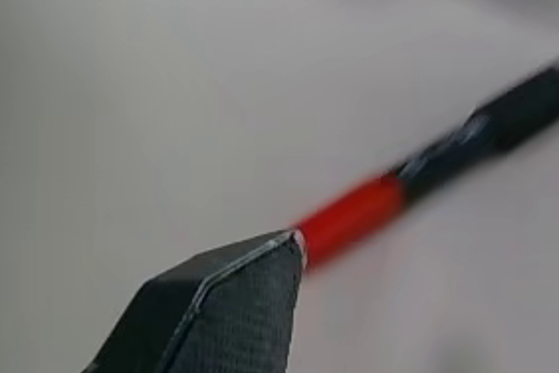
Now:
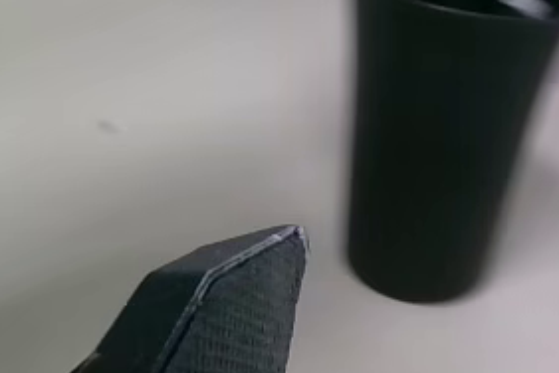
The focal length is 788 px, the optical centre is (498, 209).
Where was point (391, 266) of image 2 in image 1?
out of view
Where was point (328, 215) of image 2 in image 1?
out of view
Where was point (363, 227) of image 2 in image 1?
out of view
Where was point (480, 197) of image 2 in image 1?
out of view
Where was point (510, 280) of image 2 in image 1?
out of view
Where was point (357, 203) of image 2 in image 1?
out of view
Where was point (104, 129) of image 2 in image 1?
out of view
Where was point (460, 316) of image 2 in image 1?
out of view
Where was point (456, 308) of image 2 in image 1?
out of view
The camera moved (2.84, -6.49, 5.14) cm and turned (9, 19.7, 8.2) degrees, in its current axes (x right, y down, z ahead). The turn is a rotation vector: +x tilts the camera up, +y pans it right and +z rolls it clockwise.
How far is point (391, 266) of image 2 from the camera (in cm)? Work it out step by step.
In image 1: out of view, so can't triangulate
Depth by eye ≈ 28.2 cm
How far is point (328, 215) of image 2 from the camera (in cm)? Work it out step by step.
In image 1: out of view, so can't triangulate
Depth by eye ≈ 32.5 cm
